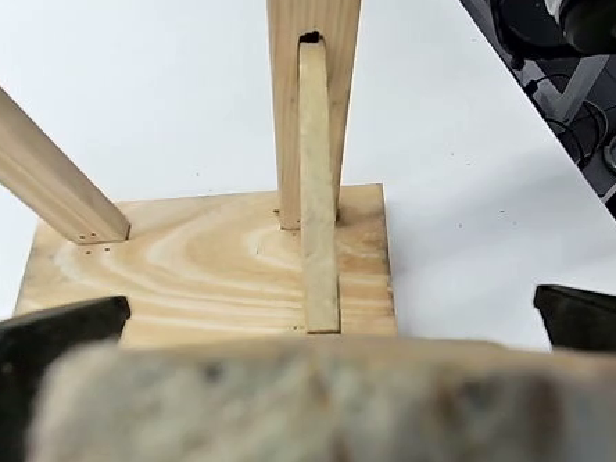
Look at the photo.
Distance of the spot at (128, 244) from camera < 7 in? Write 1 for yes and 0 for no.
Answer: 0
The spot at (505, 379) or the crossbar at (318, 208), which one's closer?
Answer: The spot at (505, 379)
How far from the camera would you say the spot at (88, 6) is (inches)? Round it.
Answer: About 15 in
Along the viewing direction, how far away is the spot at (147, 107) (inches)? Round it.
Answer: About 13 in
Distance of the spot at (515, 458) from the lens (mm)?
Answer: About 41 mm
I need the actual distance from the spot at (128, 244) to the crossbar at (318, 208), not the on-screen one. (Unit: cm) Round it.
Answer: About 20 cm
